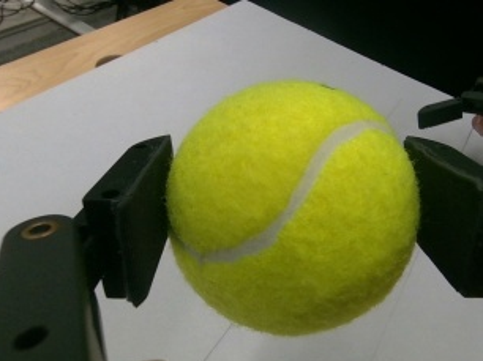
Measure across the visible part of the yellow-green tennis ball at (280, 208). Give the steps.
Actual size ≈ 6.4 cm
Edges: (169, 208), (417, 208)
Size in the image = 417 - 169 = 248 px
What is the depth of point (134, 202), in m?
0.08
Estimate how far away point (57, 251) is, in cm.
6.6
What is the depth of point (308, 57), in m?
0.48
